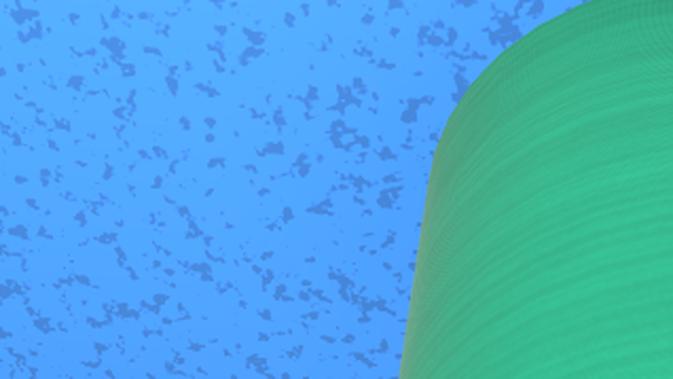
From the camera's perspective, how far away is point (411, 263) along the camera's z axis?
20.4 centimetres

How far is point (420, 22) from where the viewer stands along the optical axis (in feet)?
0.586

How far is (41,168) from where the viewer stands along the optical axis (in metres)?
0.204

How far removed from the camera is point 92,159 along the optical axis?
0.202m

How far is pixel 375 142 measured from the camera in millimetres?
191
